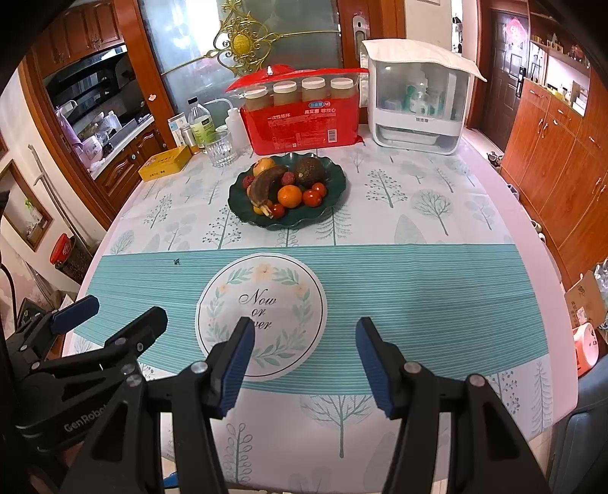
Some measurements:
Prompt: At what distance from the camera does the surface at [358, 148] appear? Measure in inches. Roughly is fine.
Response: Approximately 22 in

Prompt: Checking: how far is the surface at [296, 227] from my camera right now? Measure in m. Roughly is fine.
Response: Approximately 0.41 m

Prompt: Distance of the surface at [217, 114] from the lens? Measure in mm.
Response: Approximately 594 mm

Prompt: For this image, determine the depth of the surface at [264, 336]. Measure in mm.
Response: Approximately 305 mm

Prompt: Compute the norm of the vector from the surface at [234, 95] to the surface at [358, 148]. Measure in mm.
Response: Approximately 342 mm

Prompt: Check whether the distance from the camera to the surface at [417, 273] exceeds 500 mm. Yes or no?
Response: No

